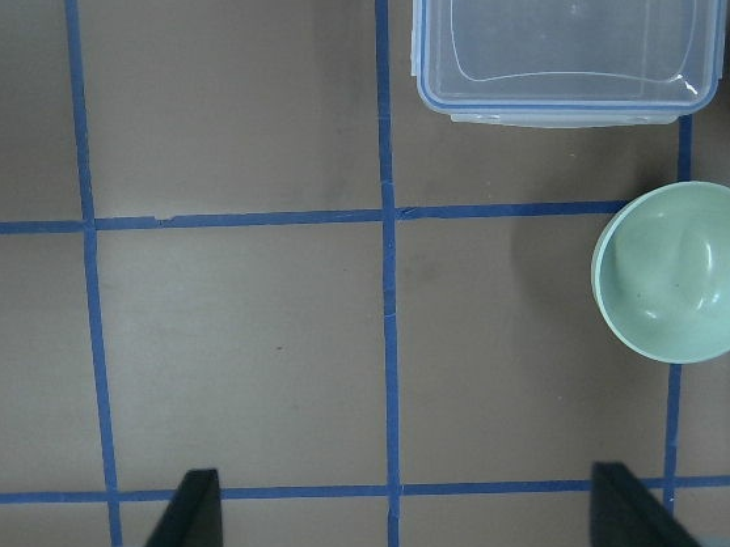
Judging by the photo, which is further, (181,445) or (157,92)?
(181,445)

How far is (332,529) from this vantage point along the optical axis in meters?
0.540

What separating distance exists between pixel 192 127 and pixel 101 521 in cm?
35.4

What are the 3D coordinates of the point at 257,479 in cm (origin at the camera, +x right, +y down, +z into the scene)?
(-9.3, 17.9, 53.3)

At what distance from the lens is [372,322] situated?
1.675 ft

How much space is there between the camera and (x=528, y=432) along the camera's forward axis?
0.526 metres

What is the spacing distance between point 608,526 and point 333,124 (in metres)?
0.398

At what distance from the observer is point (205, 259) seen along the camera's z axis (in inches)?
19.74

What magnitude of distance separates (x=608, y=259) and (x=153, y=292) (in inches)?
14.73

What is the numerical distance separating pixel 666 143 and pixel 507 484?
1.030 feet

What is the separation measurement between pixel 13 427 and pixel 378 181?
379 millimetres

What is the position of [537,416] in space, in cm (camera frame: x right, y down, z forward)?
(14.7, 12.2, 52.4)

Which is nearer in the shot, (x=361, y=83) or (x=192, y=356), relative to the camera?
(x=361, y=83)

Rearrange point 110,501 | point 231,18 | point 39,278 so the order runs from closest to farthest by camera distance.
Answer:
point 231,18 → point 39,278 → point 110,501

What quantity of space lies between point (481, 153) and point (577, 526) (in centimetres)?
33.5

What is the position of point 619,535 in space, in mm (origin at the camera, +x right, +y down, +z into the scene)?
(54, 56, 131)

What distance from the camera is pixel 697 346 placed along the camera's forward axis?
18.61 inches

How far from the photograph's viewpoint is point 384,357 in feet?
1.690

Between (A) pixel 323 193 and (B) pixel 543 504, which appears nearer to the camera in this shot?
(A) pixel 323 193

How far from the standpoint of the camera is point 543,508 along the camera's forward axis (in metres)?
0.536

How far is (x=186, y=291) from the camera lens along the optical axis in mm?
506

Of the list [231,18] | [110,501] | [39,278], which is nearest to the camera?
[231,18]

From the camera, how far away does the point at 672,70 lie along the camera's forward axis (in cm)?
40.6
